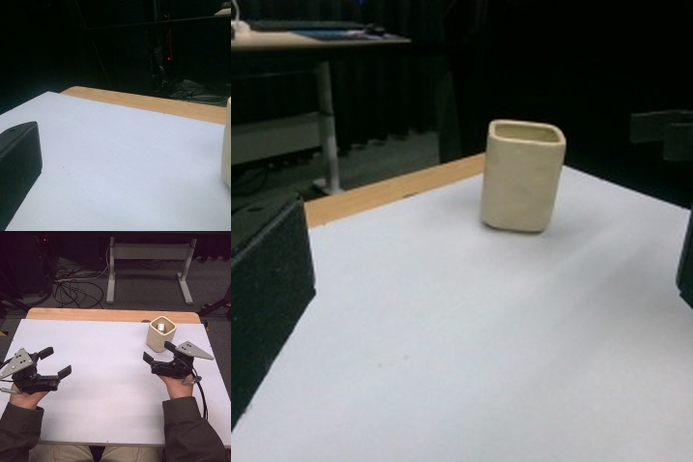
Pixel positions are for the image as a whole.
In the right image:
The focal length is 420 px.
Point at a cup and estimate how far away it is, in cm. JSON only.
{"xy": [522, 175], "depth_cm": 44.0}
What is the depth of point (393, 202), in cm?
52.3
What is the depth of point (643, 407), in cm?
28.3
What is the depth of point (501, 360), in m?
0.311
